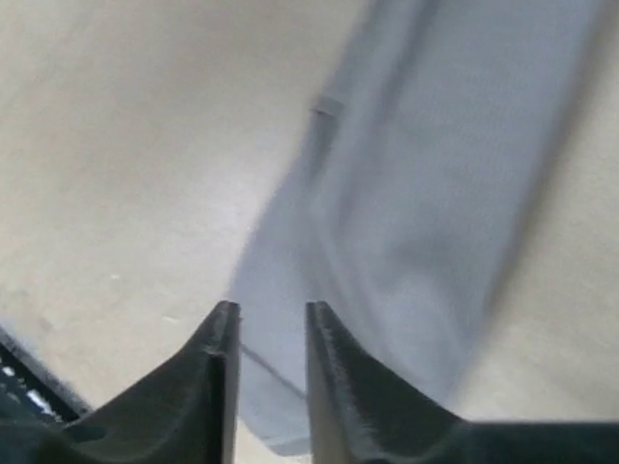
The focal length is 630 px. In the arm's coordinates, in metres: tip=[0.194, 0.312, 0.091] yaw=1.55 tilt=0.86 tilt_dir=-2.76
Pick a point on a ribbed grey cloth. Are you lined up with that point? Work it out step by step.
Ribbed grey cloth: pixel (383, 239)
Spot straight below the gripper: (372, 265)
Offset right in the image ≈ 0.004 m
Offset up in the image ≈ 0.009 m
Image right, in the arm's axes = (cos(yaw), sin(yaw)) = (cos(1.55), sin(1.55)) = (0.021, 1.000)
Image up, in the arm's axes = (-sin(yaw), cos(yaw)) = (-1.000, 0.021)
Move = offset right × image right + offset up × image up = 0.004 × (0.021, 1.000) + 0.009 × (-1.000, 0.021) = (-0.009, 0.004) m
Goal = tip + move = (0.194, 0.312) + (-0.009, 0.004) = (0.185, 0.316) m
Distance to move = √((-0.009)² + 0.004²) = 0.010 m
Lined up (within 0.02 m)? 0.010 < 0.02, so yes
